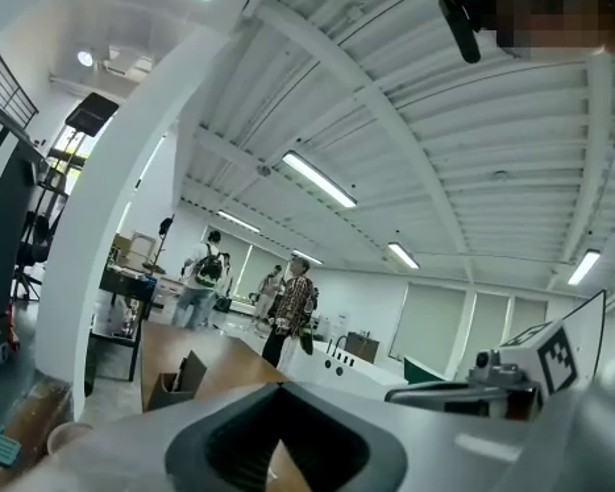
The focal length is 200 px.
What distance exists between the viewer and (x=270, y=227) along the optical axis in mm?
5005

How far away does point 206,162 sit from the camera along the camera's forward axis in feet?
10.515

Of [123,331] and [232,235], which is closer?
[123,331]

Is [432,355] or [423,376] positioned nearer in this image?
[423,376]

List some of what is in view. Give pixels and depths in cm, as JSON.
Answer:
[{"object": "table", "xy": [220, 358], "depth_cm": 70.7}]

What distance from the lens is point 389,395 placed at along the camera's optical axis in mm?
153

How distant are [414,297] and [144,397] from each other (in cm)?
548.5

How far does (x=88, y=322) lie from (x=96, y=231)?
0.507 m

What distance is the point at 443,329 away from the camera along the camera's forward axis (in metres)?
3.970

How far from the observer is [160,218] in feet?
15.050

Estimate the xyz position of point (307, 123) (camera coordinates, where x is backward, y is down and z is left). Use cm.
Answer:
(-207.4, -133.6, -3.4)

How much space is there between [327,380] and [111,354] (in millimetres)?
2390

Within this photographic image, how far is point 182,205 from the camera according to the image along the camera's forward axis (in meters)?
4.892

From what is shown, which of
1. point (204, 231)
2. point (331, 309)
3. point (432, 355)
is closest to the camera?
point (432, 355)

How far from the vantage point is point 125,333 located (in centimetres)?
108.1

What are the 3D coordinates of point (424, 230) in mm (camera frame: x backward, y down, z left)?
(-3249, -308, -1971)

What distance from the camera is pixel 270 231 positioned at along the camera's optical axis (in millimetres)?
5117

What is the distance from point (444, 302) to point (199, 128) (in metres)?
5.764
